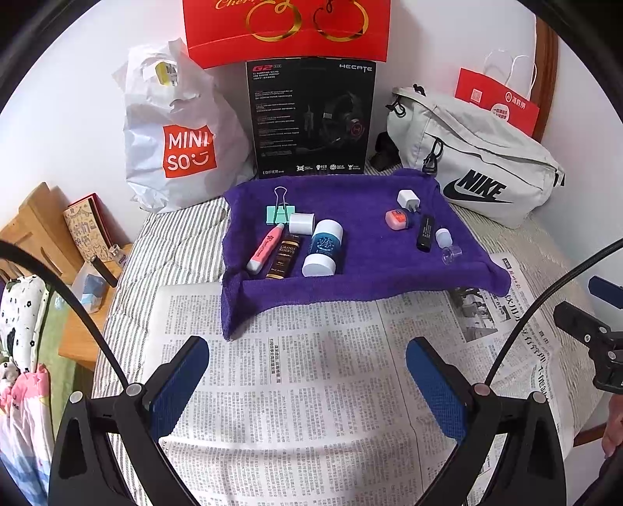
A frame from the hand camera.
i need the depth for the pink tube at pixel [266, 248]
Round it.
Roughly 30cm.
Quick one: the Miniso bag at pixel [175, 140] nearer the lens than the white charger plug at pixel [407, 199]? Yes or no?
yes
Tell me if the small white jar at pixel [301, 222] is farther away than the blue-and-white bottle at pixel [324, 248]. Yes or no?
yes
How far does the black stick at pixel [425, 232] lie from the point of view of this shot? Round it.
32cm or so.
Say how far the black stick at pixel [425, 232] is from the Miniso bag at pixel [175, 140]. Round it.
approx 40cm
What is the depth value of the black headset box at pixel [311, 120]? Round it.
That's 35cm.
